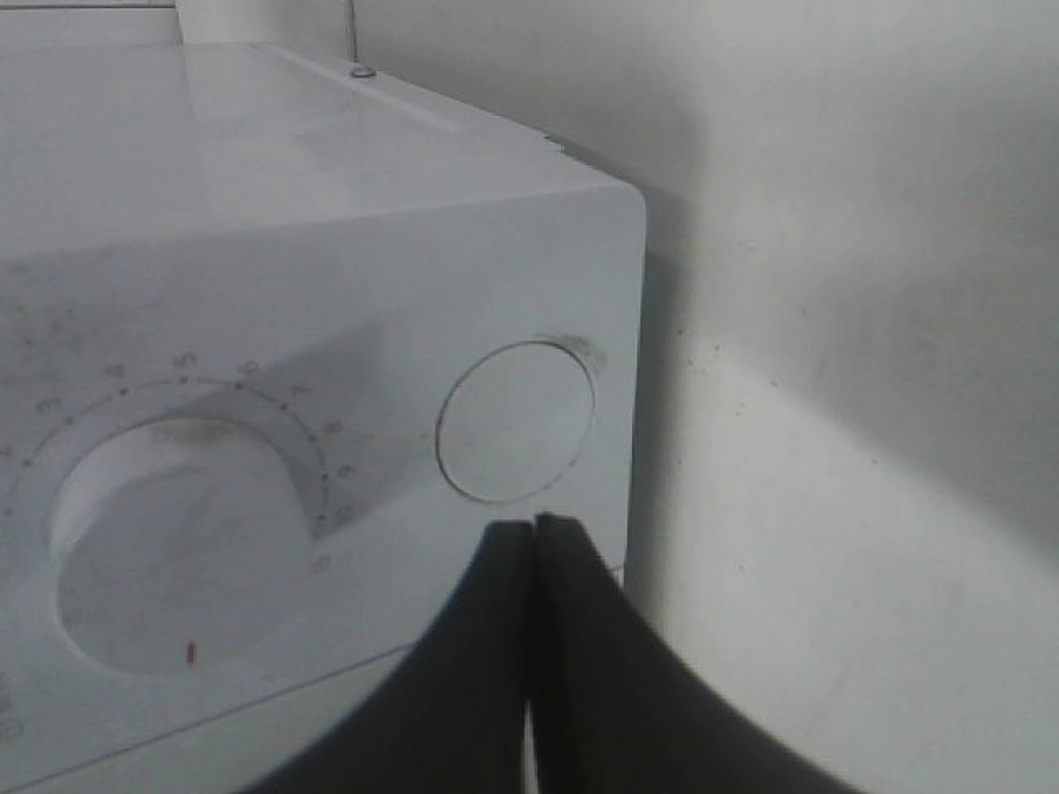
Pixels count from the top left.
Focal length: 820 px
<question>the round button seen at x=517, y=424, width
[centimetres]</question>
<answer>3.5 centimetres</answer>
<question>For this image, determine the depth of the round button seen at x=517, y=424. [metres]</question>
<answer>0.163 metres</answer>
